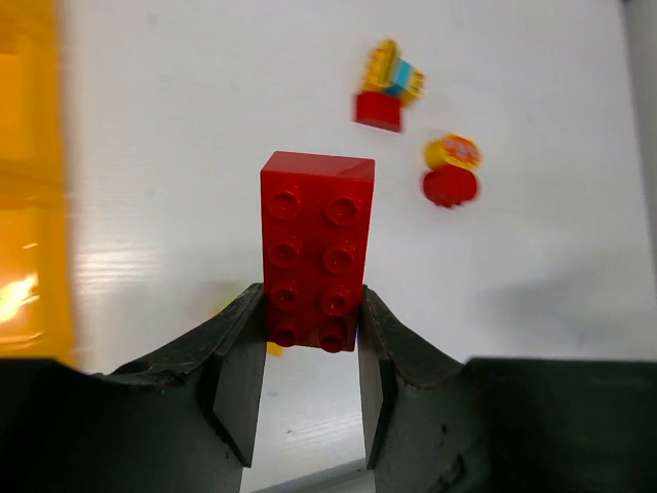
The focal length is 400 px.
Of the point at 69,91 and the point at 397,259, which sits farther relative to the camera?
the point at 397,259

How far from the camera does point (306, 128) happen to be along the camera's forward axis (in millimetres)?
421

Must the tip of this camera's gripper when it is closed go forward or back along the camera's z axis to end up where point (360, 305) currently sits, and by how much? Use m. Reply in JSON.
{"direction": "back", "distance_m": 0.023}

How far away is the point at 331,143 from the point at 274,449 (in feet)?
1.019

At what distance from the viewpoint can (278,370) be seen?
1.256 ft

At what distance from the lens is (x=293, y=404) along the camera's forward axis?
38.7cm

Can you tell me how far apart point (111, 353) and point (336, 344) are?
0.261m

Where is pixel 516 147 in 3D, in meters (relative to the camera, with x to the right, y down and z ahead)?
(0.267, -0.146, 0.568)

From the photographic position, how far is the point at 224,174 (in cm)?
37.7

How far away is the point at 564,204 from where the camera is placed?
60.3 centimetres

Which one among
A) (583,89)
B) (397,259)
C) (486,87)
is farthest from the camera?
(583,89)

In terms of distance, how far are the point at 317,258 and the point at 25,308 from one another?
0.937 feet

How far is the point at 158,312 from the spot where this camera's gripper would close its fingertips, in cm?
23.9

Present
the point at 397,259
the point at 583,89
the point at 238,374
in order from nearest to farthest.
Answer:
the point at 238,374 → the point at 397,259 → the point at 583,89

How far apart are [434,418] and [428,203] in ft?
1.490

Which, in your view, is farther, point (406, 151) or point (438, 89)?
point (438, 89)

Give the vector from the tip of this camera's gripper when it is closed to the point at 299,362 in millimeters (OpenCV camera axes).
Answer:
(-22, 92, 244)

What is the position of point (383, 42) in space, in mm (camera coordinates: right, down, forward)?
(62, -233, 449)

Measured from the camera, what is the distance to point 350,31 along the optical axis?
0.457 m

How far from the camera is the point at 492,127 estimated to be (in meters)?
0.547

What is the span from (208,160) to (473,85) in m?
0.376

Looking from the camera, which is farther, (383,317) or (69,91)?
(69,91)

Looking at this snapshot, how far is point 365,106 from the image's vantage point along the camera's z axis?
442mm

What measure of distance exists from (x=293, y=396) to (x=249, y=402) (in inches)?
11.51

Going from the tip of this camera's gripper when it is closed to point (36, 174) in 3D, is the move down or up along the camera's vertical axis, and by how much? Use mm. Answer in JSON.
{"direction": "up", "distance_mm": 68}

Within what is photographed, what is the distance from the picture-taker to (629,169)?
2.283ft

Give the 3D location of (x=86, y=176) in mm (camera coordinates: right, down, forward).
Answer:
(-198, -60, 326)
